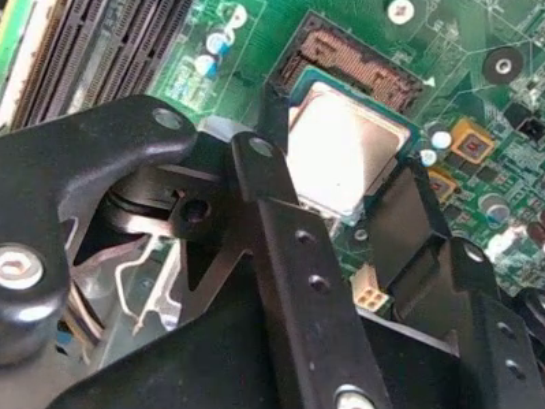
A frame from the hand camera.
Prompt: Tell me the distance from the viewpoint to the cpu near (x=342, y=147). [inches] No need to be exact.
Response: 6

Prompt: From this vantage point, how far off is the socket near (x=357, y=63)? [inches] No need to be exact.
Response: 6

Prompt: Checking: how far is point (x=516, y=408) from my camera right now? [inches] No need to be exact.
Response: 3

